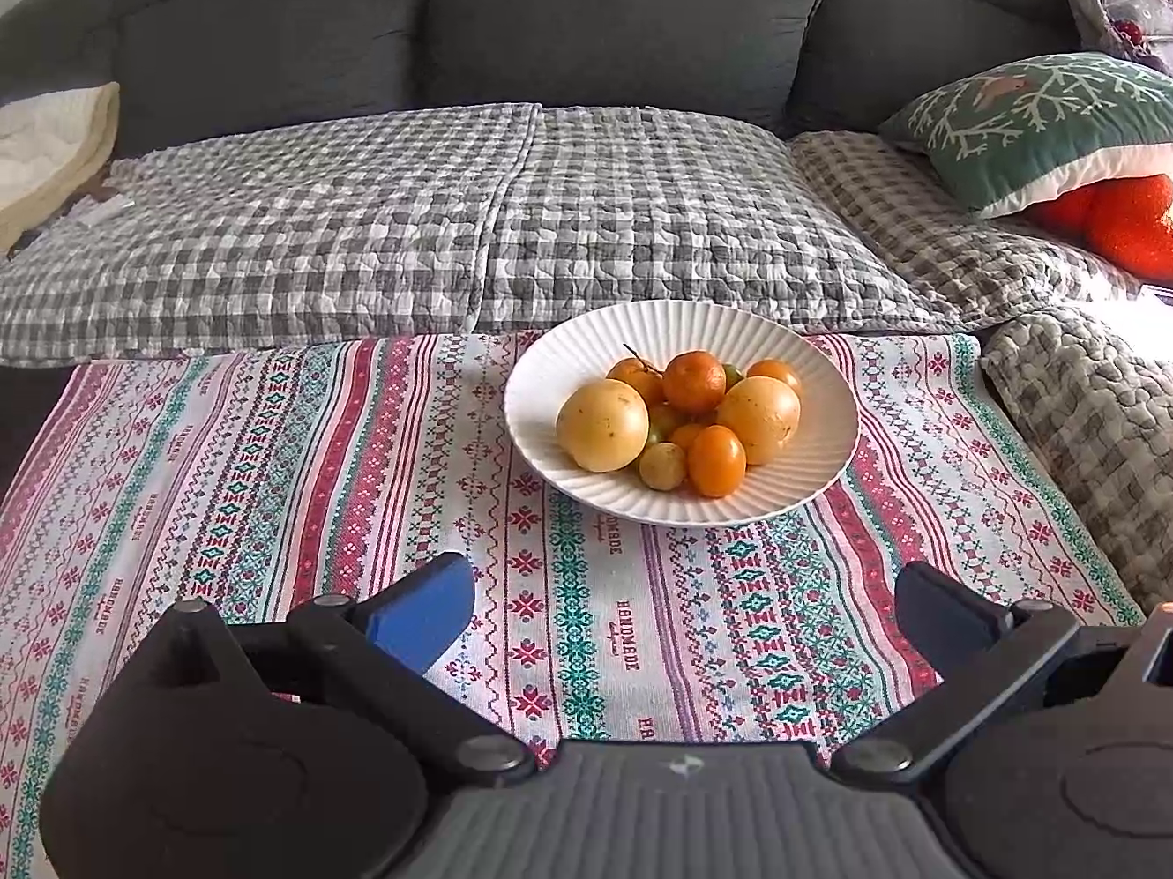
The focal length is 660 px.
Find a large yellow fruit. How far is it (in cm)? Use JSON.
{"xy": [604, 422], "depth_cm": 33.1}
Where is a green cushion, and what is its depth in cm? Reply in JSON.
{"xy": [1058, 125], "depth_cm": 52.0}
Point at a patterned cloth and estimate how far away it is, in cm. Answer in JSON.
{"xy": [264, 477], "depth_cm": 35.0}
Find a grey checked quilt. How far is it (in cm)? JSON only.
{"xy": [439, 214], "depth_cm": 50.0}
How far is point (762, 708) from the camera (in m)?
0.28
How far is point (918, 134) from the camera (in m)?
0.69
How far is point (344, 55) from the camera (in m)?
0.78
